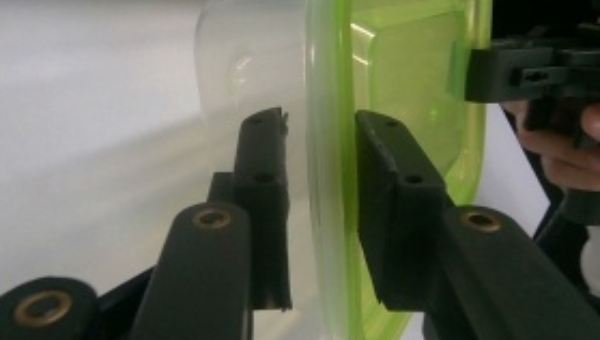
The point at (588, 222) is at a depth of 28 centimetres.
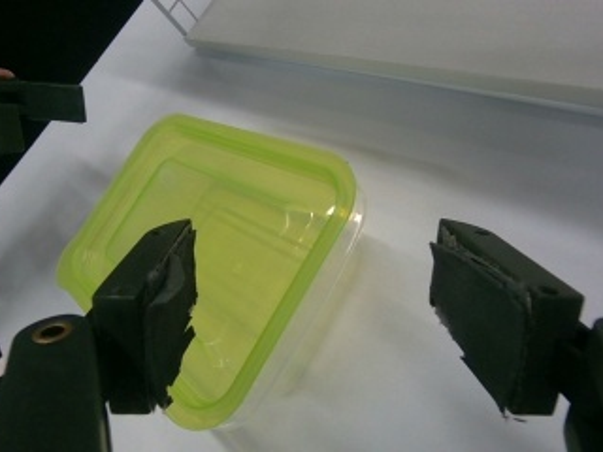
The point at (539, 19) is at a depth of 18 centimetres.
